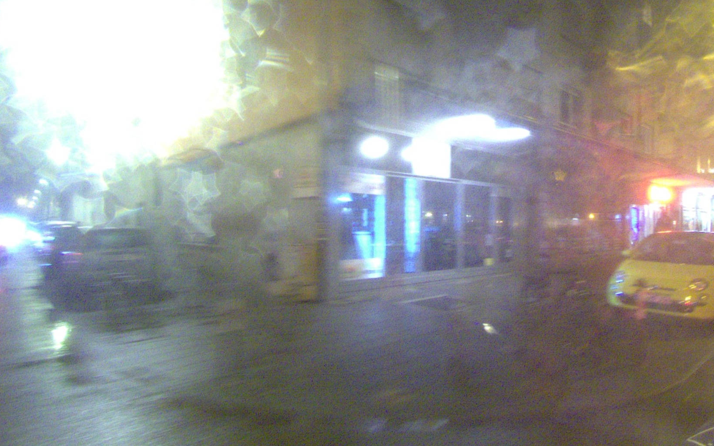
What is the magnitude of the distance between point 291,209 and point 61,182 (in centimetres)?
5093

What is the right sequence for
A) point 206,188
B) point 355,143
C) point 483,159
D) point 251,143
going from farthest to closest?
point 206,188, point 483,159, point 251,143, point 355,143

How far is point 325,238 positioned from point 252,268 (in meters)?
3.21

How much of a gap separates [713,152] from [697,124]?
408cm

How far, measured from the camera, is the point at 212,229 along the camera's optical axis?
486 inches

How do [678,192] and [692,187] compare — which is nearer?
[678,192]

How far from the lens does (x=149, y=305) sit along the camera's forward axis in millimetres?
7732

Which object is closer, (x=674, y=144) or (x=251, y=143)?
(x=251, y=143)

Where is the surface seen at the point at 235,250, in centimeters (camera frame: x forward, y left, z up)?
(1125, 318, -69)

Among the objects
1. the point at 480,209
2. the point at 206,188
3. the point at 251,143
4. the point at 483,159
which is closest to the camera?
the point at 251,143

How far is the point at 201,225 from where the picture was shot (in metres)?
13.0

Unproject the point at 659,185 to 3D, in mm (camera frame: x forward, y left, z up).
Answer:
(20782, -14544, 1706)

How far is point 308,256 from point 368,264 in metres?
1.34

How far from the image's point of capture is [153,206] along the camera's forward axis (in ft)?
70.3

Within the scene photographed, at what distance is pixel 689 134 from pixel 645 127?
720 centimetres

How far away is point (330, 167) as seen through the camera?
8.24m

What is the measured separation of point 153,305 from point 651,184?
22.0m

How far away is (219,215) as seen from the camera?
11851 millimetres

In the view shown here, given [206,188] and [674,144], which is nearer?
[206,188]

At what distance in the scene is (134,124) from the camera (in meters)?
24.4

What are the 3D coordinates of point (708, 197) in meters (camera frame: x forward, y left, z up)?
(27.93, -22.74, 1.58)

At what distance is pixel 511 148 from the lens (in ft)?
39.8

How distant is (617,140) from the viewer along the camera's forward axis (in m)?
14.5
